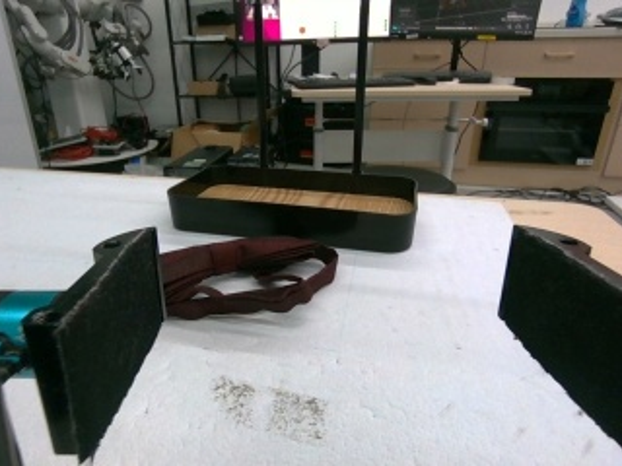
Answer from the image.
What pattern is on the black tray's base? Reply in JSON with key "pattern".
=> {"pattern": "wood grain"}
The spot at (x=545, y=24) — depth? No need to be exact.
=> 2.4 m
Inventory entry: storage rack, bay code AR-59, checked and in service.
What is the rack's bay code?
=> AR-59
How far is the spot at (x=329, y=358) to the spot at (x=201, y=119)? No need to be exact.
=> 3.4 m
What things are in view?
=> Black tray stand, dark red strap, gripper jaws, white table, desk, monitors, shelves, robot arm
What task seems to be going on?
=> A gripper seems about to pick up the dark red fabric strap, perhaps to put it on the stand.
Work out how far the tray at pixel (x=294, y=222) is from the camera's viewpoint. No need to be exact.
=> 0.3 m
